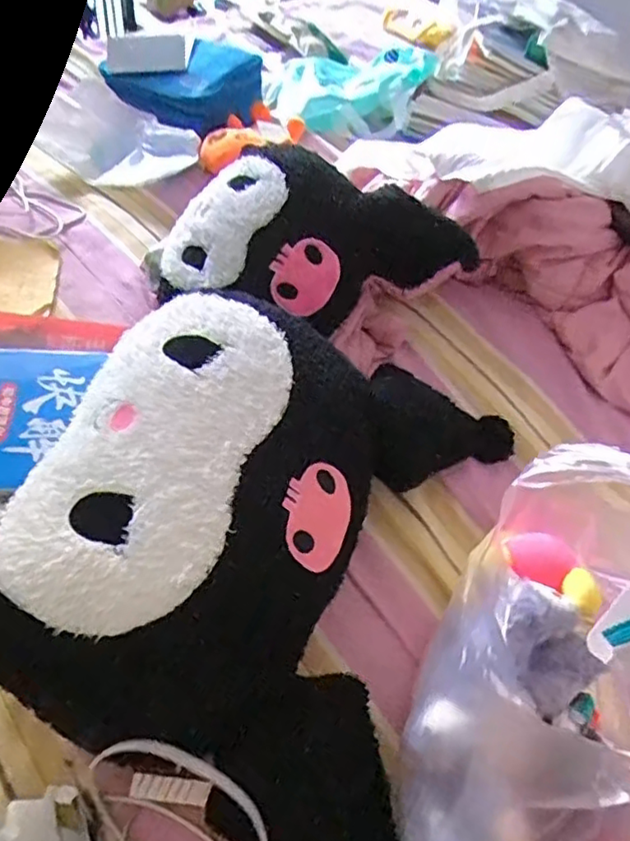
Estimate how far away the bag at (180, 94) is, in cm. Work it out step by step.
Opposite edges: (115, 94), (261, 59)
Actual size ~ 28.7 cm
Apparent size = sqrt((261 - 115)**2 + (94 - 59)**2) = 150 px
Focal length ~ 630 px
Distance from the camera = focal length * actual size / apparent size = 630 * 28.7 / 150 = 120.5 cm
